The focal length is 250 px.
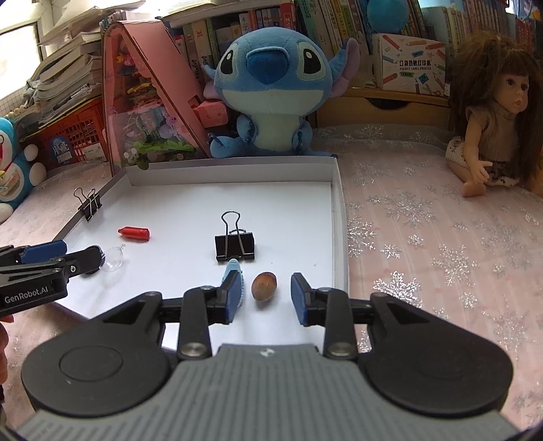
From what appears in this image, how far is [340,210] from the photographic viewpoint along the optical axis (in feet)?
0.683

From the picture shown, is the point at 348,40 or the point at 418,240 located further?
the point at 348,40

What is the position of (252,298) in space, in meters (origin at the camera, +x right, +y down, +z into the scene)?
(-0.012, 0.063, 0.184)

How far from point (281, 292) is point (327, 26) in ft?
1.371

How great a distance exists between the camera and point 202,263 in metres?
0.216

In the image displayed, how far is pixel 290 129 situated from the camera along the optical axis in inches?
11.50

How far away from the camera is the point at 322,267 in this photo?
20.0 centimetres

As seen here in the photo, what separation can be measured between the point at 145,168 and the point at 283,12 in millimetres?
310

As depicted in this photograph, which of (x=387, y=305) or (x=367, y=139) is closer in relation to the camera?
(x=387, y=305)

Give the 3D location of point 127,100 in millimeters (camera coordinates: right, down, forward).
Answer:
(-204, -167, 299)

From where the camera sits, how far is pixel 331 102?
0.355 m

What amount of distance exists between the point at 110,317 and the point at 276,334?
4.78 inches

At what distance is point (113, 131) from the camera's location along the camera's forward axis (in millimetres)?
310

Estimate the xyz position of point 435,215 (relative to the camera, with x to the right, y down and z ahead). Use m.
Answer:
(0.181, 0.000, 0.231)

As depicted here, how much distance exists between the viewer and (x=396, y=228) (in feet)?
0.737

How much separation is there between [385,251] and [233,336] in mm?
145

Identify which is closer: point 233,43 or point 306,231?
point 306,231

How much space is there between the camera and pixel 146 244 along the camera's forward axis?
9.53 inches

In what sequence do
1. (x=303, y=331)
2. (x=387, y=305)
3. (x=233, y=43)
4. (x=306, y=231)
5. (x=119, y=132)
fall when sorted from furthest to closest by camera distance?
(x=119, y=132) → (x=233, y=43) → (x=306, y=231) → (x=303, y=331) → (x=387, y=305)

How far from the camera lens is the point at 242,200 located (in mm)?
281

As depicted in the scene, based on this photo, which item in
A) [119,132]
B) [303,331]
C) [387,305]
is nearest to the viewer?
[387,305]

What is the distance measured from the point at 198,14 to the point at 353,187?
365 mm

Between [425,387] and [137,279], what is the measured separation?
0.231 metres
